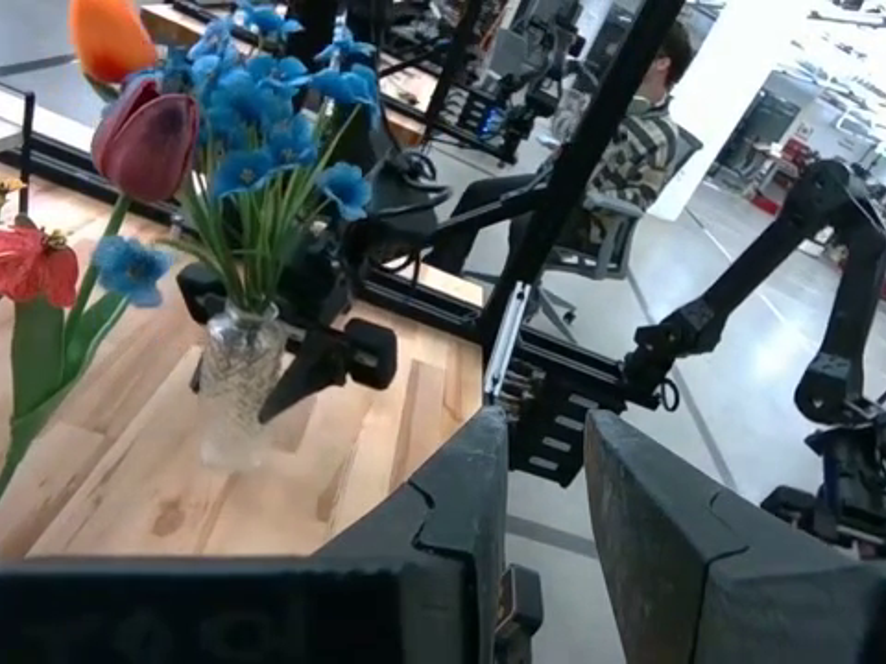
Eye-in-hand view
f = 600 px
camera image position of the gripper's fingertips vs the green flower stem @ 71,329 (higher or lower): lower
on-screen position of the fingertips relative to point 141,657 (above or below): above
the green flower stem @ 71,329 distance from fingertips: 23.9 cm
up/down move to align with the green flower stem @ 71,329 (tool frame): down: 2.7 cm
